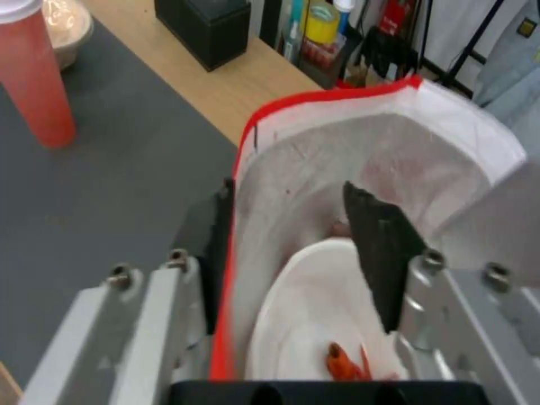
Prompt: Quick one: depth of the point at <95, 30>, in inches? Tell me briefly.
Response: Seen from the camera, the point at <95, 30> lies at a depth of 23.5 in.

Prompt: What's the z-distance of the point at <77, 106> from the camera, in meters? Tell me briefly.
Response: The distance between the lens and the point at <77, 106> is 0.499 m.

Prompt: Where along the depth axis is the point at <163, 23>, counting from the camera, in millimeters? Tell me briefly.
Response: The point at <163, 23> has a depth from the camera of 658 mm.

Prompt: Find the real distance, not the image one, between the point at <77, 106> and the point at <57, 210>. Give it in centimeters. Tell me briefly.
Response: The distance separating the point at <77, 106> and the point at <57, 210> is roughly 17.0 cm.

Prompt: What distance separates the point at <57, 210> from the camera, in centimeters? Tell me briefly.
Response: Measured from the camera, the point at <57, 210> is 41.0 cm away.

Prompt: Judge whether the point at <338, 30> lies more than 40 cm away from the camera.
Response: yes

